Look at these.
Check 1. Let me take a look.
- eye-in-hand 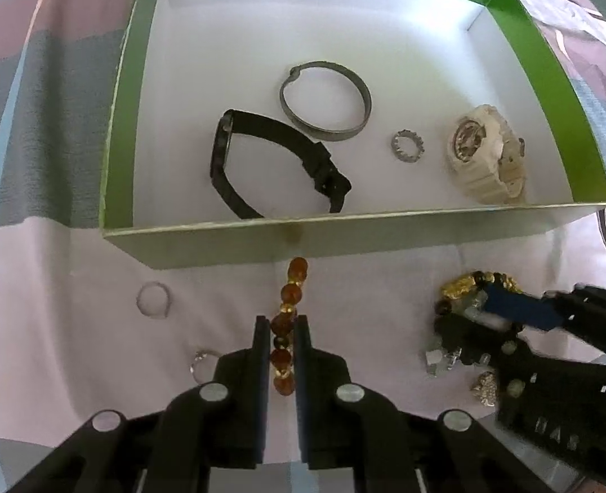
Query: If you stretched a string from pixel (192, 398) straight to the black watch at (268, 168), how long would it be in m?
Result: 0.14
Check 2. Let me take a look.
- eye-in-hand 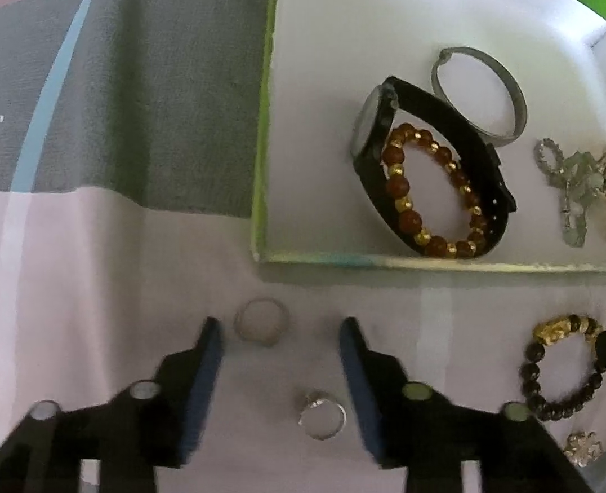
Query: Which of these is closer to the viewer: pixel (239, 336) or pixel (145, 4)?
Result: pixel (239, 336)
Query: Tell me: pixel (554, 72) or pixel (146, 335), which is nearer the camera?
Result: pixel (146, 335)
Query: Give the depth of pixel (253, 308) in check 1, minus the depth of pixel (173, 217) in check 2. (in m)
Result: 0.05
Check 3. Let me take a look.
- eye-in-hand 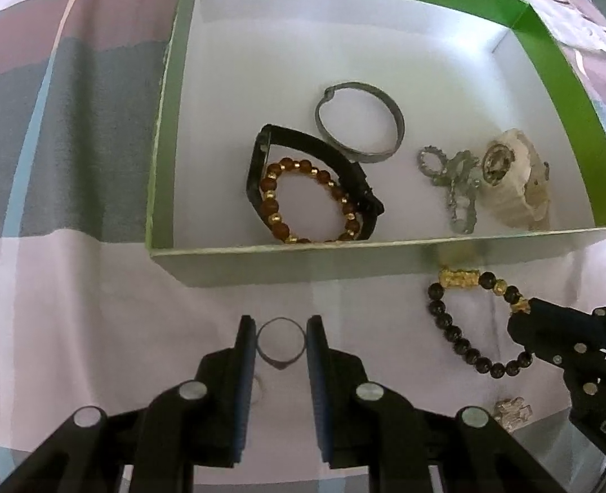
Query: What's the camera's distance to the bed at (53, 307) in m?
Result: 0.15
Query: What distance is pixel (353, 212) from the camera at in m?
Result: 0.18
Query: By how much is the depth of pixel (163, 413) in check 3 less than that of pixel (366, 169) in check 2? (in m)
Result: 0.05
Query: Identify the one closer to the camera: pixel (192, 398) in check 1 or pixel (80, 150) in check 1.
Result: pixel (192, 398) in check 1
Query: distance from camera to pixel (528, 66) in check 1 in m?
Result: 0.20
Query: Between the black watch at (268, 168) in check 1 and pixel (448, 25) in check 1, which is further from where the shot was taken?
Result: pixel (448, 25) in check 1
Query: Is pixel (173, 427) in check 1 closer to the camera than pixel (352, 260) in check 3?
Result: Yes
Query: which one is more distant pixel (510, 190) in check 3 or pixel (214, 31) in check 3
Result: pixel (214, 31) in check 3
